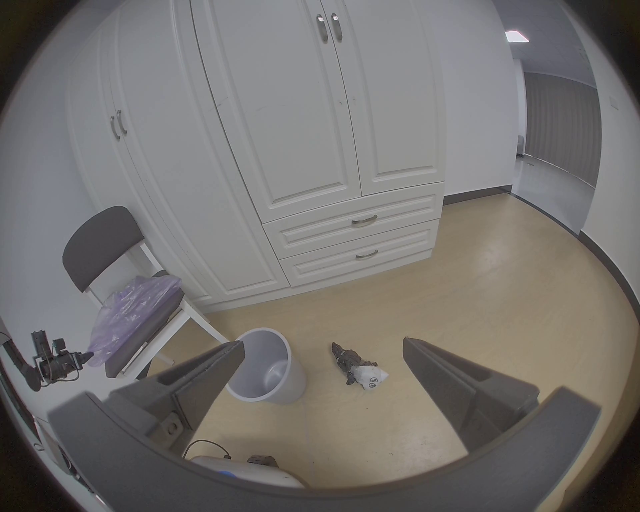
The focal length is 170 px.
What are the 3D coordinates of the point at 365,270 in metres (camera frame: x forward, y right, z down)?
(0.869, 0.235, 0.072)

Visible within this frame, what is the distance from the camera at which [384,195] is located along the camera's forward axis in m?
0.633

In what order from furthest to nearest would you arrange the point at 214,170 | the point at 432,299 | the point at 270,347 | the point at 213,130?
1. the point at 432,299
2. the point at 270,347
3. the point at 214,170
4. the point at 213,130

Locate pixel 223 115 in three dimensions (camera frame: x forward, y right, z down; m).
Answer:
(0.392, -0.296, -0.433)

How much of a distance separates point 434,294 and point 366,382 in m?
0.512

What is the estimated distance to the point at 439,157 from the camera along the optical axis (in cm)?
55.2

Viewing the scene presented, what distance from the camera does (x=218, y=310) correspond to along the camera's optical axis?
0.917 metres

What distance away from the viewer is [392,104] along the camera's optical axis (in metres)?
0.430

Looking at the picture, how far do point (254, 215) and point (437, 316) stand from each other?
85.1cm

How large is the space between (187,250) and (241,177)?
425 mm

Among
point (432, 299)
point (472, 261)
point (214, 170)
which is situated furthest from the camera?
point (472, 261)

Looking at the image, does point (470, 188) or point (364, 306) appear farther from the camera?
point (470, 188)

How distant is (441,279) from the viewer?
30.08 inches

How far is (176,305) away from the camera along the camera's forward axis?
0.407 meters

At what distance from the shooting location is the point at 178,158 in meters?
0.436

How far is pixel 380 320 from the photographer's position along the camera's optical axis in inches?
27.22

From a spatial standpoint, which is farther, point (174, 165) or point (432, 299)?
point (432, 299)

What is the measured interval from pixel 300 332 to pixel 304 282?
0.792 feet

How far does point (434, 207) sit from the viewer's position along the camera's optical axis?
0.687 meters

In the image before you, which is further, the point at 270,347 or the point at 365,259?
the point at 365,259

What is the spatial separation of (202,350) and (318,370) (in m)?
0.649

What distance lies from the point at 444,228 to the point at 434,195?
56.4 cm

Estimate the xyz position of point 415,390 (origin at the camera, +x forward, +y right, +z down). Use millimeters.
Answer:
(445, 324, 453)
